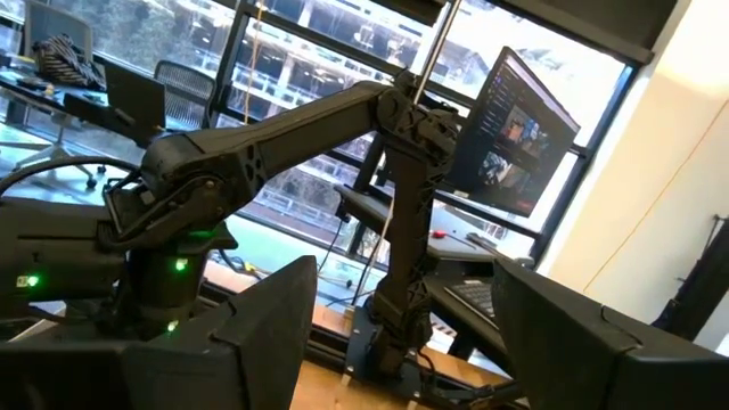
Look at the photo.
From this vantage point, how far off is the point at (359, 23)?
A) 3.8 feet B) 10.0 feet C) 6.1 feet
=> B
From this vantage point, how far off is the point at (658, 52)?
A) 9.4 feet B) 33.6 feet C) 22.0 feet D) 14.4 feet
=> A
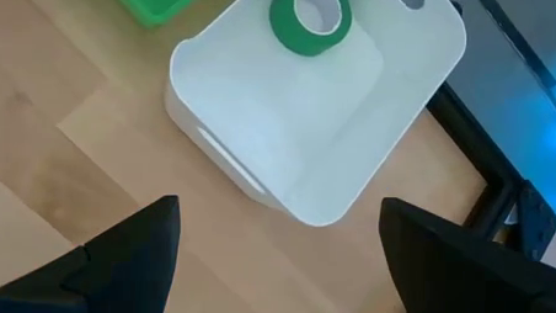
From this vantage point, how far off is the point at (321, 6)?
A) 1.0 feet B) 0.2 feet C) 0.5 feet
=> A
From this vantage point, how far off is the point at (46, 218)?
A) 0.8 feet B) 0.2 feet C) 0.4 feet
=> A
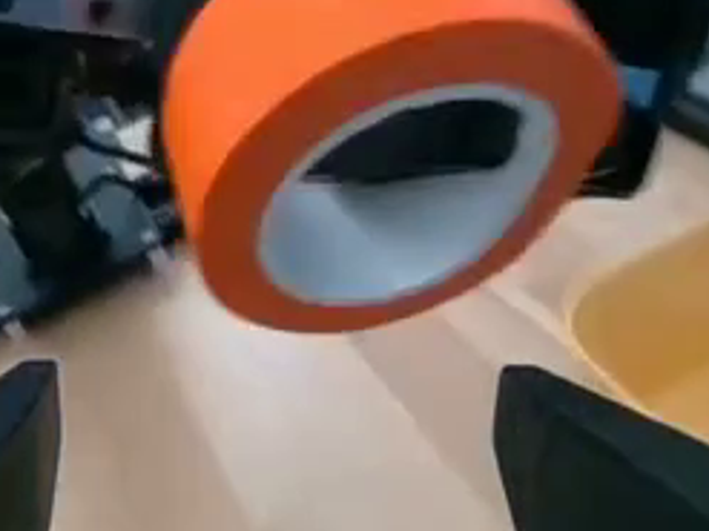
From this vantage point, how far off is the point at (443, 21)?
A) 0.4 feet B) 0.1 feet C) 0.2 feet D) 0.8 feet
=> A
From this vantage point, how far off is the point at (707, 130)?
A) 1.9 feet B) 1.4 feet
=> A
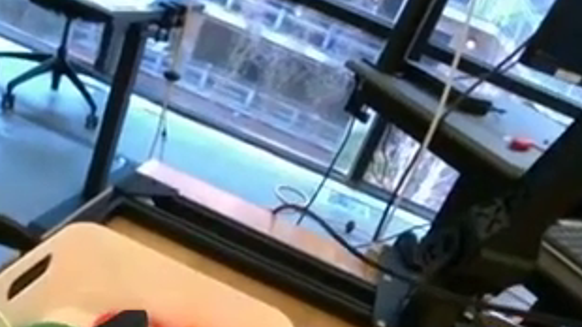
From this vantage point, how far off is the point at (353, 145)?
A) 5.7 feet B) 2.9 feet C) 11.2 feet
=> C
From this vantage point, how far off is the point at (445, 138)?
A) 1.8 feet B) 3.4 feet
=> B
